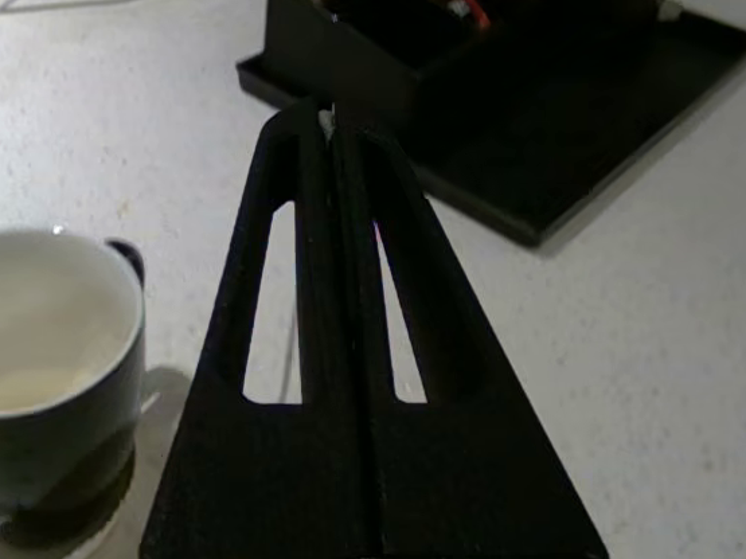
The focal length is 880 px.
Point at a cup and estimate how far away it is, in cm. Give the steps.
Pixel: (12, 325)
Edge pixels: (10, 231), (10, 536)
Apparent size = 536 - 231 = 305 px
Real size ≈ 11.1 cm
Depth = focal length * real size / apparent size = 880 * 11.1 / 305 = 32.0 cm
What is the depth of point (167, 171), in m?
0.53
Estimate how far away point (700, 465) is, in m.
0.38
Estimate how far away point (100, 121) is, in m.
0.57
